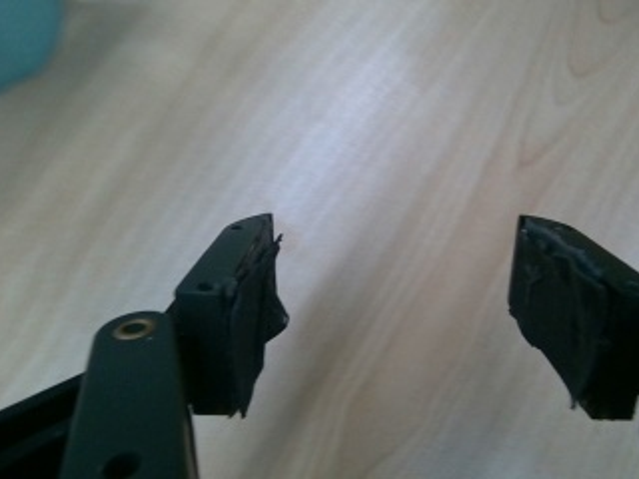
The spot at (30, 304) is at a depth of 6 inches.
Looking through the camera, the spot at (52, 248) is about 6 inches away.
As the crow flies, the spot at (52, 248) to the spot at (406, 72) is 6 inches.
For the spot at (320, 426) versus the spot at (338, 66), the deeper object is the spot at (338, 66).
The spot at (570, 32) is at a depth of 7 inches.
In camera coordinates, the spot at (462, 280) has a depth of 6 inches.
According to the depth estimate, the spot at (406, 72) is 7 inches from the camera.
